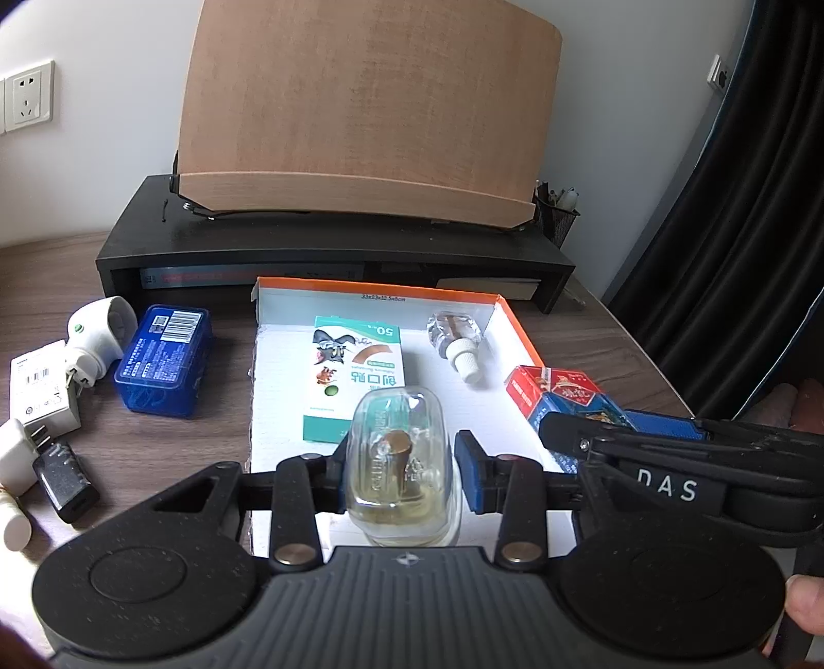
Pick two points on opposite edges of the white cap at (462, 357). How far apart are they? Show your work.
Physical size ~ 4.0 cm
Endpoints: (459, 338), (466, 382)
Size in the image = sqrt((466 - 459)**2 + (382 - 338)**2) = 45 px
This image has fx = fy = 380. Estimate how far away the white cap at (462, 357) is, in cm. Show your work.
Depth = focal length * physical size / size in the image = 380 * 4.0 / 45 = 33.8 cm
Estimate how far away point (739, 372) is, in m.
0.566
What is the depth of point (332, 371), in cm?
26.8
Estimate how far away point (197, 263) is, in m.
0.270
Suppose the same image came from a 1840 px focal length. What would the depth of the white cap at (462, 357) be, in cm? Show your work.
Depth = focal length * physical size / size in the image = 1840 * 4.0 / 45 = 163.6 cm
